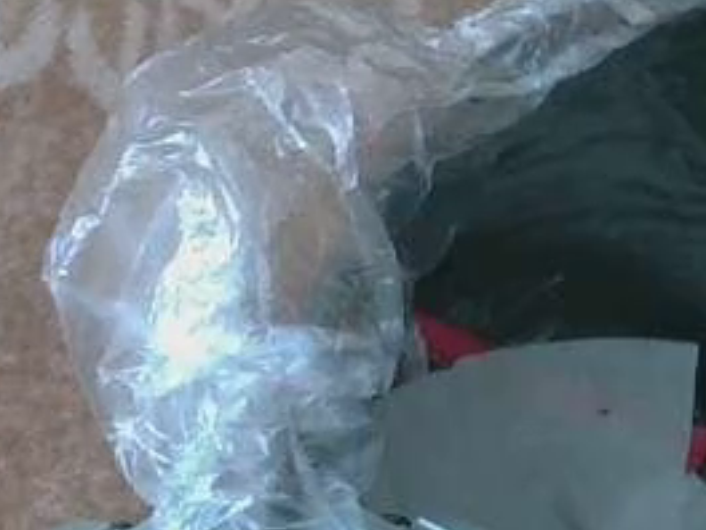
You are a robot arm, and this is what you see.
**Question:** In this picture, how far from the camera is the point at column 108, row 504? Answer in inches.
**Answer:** about 15.6 inches

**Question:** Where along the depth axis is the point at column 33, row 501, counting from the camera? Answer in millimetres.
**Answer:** about 389 millimetres

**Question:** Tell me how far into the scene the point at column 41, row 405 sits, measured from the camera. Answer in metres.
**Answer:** about 0.400 metres

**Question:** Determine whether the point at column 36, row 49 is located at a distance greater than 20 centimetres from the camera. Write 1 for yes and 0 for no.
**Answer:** 1

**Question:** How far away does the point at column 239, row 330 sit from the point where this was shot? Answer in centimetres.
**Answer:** about 14.3 centimetres

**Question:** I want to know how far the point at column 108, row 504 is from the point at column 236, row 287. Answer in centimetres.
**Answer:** about 27.9 centimetres

